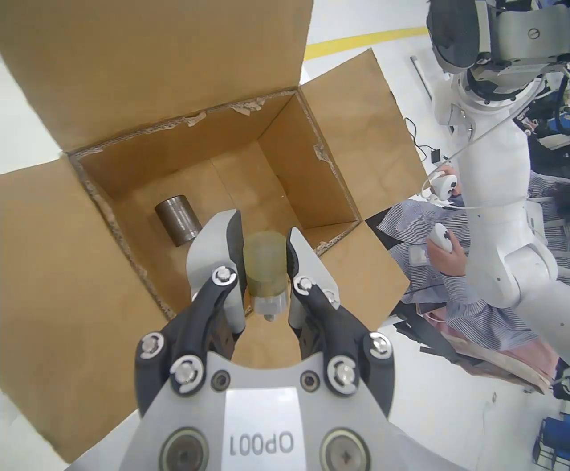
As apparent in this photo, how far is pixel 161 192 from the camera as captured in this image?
0.358m

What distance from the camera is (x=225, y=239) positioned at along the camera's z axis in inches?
3.95

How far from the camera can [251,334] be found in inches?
9.17

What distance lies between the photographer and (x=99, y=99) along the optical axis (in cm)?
17.3

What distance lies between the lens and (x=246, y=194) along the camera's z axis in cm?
42.7

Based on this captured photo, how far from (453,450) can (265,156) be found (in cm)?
325.5

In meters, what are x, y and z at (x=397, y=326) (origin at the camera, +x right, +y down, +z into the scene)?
(0.556, 0.413, 0.909)

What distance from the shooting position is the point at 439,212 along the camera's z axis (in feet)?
2.341

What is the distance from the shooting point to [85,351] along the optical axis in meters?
0.164

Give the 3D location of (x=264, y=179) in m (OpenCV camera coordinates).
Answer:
(-0.013, -0.111, 0.448)

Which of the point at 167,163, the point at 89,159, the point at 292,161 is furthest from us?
the point at 292,161

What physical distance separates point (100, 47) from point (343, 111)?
0.294m

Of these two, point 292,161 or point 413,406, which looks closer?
point 292,161

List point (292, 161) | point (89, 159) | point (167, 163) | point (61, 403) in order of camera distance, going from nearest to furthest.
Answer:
point (61, 403)
point (89, 159)
point (167, 163)
point (292, 161)

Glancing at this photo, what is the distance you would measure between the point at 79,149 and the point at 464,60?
0.323 m

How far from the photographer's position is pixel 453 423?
72.75 inches

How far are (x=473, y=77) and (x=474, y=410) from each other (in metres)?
3.456

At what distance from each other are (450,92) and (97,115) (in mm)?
400

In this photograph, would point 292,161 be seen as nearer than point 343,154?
No

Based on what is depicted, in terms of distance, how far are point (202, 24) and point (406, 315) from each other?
88.8 cm

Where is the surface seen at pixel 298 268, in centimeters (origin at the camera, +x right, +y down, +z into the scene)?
(1.3, 1.7, 9.9)

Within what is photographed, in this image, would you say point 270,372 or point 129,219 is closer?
point 270,372

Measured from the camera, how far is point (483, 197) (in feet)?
0.971
